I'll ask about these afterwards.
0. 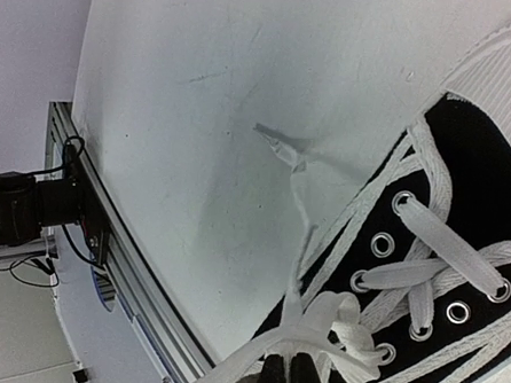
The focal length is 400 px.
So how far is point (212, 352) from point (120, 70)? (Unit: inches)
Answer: ~12.3 inches.
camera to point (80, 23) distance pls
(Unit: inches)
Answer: ~20.9 inches.
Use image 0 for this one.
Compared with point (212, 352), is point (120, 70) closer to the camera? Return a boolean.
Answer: False
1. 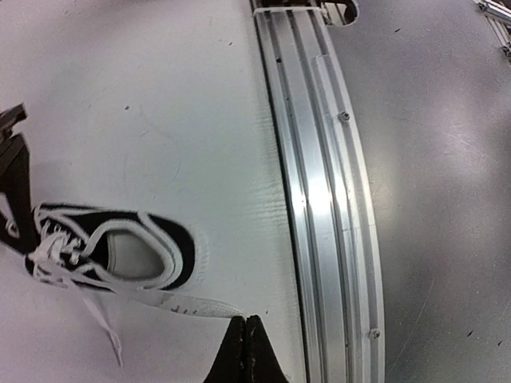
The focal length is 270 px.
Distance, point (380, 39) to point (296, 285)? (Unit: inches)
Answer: ~13.2 inches.
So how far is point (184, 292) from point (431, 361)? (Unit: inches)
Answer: ~12.6 inches.
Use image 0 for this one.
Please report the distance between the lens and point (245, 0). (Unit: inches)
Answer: ~9.6 inches.
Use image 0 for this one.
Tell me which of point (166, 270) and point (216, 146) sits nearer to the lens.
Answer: Point (216, 146).
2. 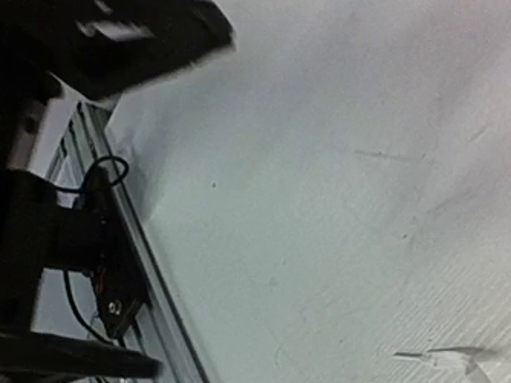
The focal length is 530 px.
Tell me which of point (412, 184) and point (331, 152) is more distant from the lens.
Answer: Point (331, 152).
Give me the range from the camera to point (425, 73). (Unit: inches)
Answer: ~11.5 inches.
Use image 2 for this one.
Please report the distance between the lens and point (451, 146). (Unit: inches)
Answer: ~10.6 inches.
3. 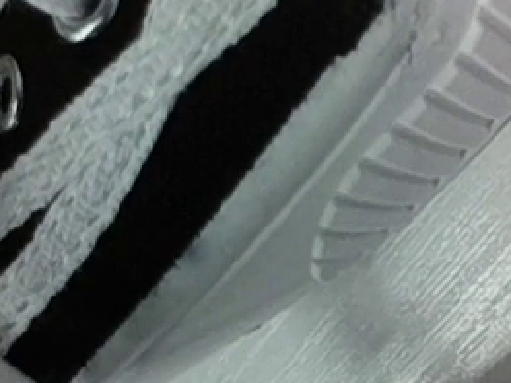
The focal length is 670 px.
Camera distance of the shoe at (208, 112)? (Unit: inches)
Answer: ~2.4 inches.
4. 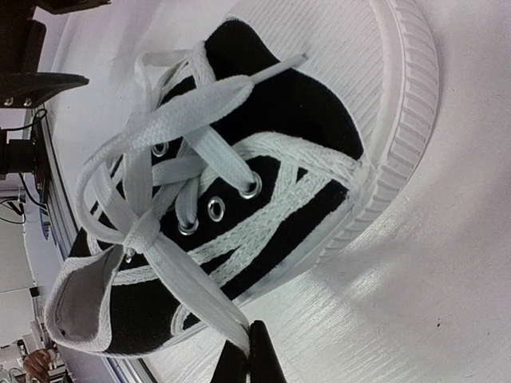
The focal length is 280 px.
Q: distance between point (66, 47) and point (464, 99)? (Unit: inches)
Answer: ~21.9 inches.
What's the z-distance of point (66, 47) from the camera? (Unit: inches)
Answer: ~14.7 inches.
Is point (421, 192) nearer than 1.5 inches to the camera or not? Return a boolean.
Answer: False
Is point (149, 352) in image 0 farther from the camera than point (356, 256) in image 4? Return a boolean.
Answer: True
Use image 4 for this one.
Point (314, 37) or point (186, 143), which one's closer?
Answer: Point (314, 37).
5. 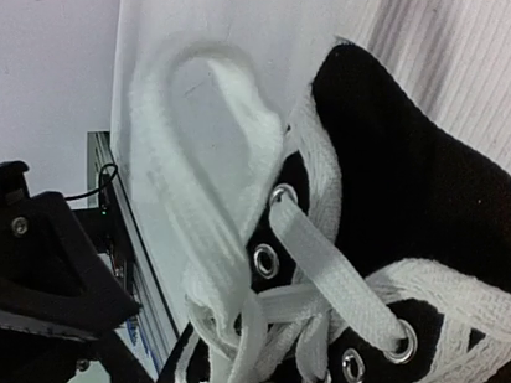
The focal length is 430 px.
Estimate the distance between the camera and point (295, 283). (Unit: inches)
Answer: ~3.7 inches.
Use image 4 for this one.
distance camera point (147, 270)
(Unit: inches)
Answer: ~3.8 inches.
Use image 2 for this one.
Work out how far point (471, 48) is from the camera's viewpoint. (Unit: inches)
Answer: ~10.7 inches.
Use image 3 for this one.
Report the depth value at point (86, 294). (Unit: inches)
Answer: ~2.7 inches.
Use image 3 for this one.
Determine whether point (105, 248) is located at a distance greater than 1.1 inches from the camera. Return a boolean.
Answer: True
